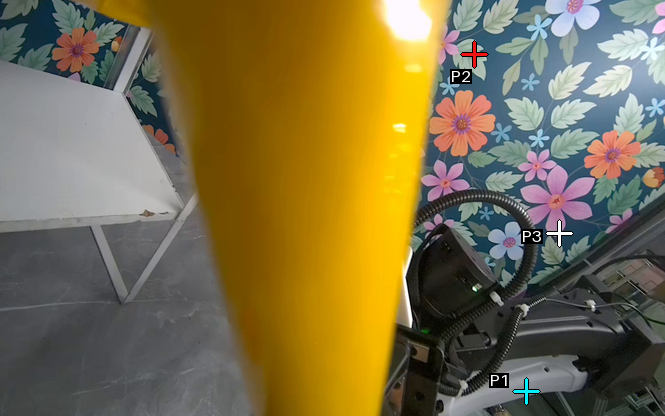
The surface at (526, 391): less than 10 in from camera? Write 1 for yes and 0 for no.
0

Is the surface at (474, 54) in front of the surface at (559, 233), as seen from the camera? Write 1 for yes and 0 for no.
1

